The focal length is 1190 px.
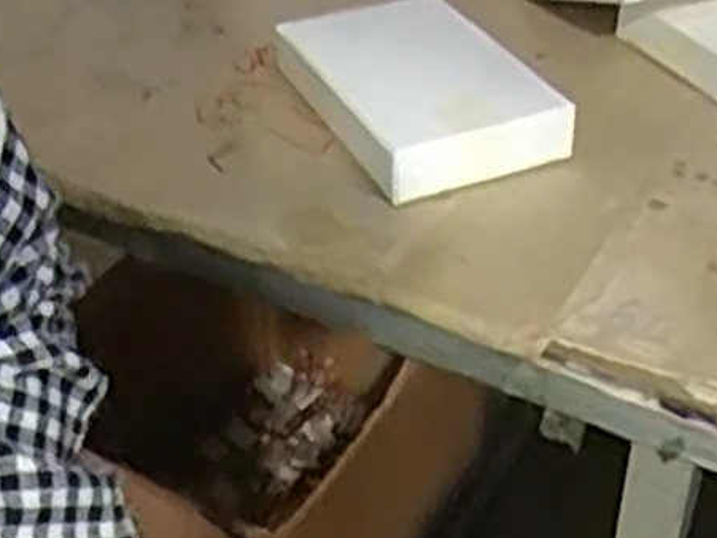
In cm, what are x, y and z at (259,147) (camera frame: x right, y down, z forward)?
(-3.6, -4.4, 43.6)

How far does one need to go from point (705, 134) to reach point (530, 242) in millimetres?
103

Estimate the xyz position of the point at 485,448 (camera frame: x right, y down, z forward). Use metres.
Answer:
(0.129, 0.182, 1.203)

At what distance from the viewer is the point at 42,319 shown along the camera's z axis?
35.4 centimetres

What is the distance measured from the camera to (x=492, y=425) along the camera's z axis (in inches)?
47.12

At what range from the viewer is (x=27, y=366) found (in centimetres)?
34.3

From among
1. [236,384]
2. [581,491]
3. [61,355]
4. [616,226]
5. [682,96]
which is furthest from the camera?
[236,384]

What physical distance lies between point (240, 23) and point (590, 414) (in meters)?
0.25

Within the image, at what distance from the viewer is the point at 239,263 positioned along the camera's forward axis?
394mm

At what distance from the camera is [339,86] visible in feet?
1.42

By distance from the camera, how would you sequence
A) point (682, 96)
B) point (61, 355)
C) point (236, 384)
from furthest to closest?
point (236, 384) → point (682, 96) → point (61, 355)

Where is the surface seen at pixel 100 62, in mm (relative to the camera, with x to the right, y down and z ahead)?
(-107, -86, 500)

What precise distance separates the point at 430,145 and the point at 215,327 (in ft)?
3.00

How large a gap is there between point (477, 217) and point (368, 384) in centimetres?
82.5

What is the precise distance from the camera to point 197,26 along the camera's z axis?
0.52 m

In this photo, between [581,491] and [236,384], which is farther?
[236,384]

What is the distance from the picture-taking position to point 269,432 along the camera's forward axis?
1.21 m

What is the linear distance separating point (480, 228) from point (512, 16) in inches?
6.97

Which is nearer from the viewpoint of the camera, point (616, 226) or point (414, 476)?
point (616, 226)

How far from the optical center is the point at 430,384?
3.995 ft

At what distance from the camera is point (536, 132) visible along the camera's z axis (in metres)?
0.41

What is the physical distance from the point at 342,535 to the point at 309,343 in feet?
0.66

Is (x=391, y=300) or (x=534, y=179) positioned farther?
(x=534, y=179)
